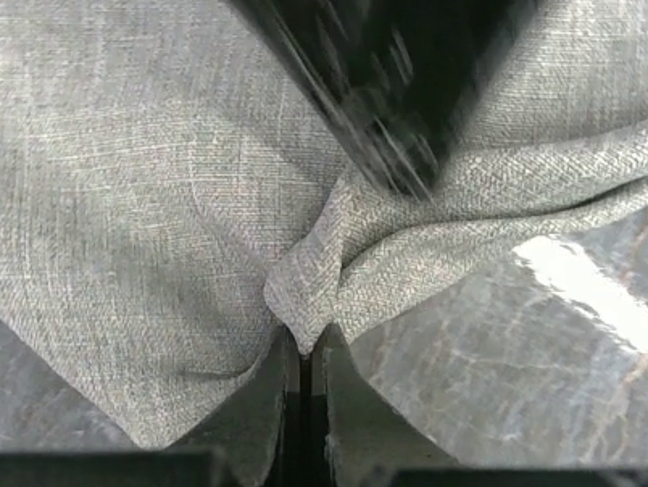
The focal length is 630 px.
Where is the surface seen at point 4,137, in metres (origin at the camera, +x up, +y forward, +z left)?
(0.028, 0.166, 0.085)

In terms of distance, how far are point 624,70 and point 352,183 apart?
2.98 inches

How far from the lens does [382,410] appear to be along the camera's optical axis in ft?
0.305

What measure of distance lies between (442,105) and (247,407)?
5.6 cm

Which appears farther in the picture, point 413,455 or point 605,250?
point 605,250

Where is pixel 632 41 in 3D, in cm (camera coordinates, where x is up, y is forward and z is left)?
(5.2, 16.3, -7.9)

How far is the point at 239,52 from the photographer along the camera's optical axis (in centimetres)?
16.6

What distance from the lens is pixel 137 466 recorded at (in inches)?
1.30

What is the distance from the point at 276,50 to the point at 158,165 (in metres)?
0.078

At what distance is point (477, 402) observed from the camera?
160 mm

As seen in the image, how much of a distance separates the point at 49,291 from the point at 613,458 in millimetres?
151

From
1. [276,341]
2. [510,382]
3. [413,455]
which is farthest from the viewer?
[510,382]

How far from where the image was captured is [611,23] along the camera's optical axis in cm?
16.3

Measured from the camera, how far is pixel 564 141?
0.533 ft

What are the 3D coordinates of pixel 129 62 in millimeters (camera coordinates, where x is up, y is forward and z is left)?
(48, 168, 52)

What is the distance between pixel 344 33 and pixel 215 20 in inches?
3.34

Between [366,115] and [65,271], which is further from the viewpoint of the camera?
[65,271]

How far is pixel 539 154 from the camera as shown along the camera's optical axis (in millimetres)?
150

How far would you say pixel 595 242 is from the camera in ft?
0.526

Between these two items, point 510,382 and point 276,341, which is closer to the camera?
point 276,341

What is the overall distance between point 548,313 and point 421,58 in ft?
0.296

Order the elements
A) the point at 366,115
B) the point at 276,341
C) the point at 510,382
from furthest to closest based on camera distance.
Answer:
the point at 510,382
the point at 276,341
the point at 366,115

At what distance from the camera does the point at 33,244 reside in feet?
0.537
